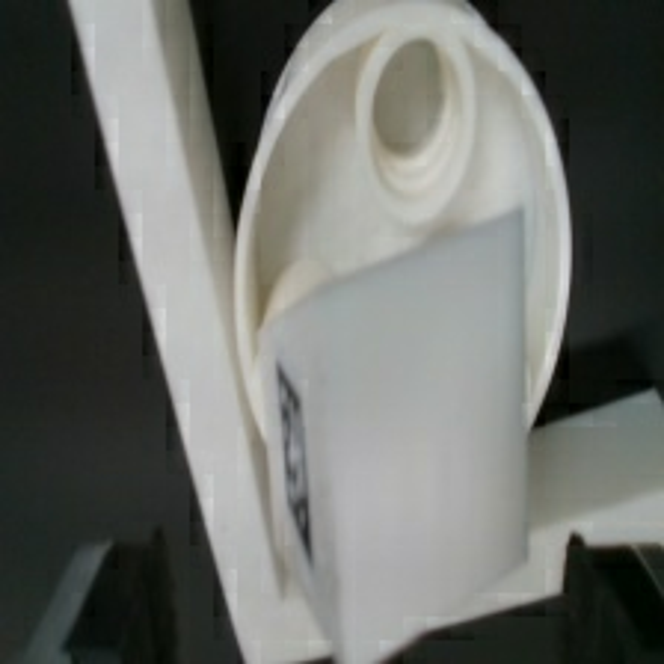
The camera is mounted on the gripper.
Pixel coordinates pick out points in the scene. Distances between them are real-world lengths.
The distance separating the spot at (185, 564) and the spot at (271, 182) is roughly 11.6 centimeters.
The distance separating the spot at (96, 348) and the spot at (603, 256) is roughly 18.8 centimeters.
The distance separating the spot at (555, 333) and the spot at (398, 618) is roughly 9.3 centimeters.
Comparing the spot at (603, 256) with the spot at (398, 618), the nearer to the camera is the spot at (398, 618).
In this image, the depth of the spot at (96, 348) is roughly 17.8 centimeters.
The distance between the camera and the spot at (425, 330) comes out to 7.3 centimeters.
